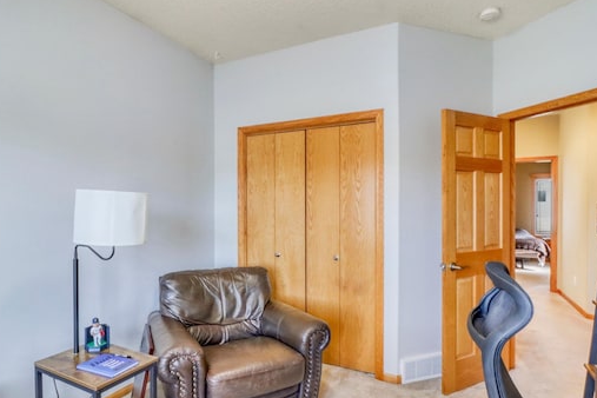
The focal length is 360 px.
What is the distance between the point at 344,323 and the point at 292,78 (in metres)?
2.10

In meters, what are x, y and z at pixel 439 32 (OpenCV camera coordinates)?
(1.08, -1.27, 2.89)

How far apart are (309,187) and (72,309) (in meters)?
1.91

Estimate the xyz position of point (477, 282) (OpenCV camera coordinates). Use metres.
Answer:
(1.34, 0.63, 2.73)

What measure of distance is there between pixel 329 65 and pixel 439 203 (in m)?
1.41

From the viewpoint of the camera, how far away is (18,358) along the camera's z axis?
180 centimetres

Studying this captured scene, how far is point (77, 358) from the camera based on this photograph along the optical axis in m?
1.74

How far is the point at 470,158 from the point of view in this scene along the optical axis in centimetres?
270

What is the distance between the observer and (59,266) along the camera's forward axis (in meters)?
2.03

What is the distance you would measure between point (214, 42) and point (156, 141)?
3.19ft

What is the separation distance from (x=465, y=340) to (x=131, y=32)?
10.8ft

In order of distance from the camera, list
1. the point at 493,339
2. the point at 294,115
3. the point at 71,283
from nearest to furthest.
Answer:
the point at 493,339 < the point at 71,283 < the point at 294,115

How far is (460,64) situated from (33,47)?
9.56ft

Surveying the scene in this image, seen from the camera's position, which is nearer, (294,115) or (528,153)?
(294,115)

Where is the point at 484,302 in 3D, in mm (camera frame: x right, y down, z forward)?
(513, 287, 1007)

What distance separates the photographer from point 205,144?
330 cm

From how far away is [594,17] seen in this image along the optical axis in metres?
2.41

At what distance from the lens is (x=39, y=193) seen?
1.95 meters

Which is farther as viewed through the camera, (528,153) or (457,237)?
(528,153)

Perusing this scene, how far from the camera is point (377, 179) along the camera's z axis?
9.16ft

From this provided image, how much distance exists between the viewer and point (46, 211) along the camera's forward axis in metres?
1.98

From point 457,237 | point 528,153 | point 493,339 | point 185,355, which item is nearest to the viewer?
point 493,339
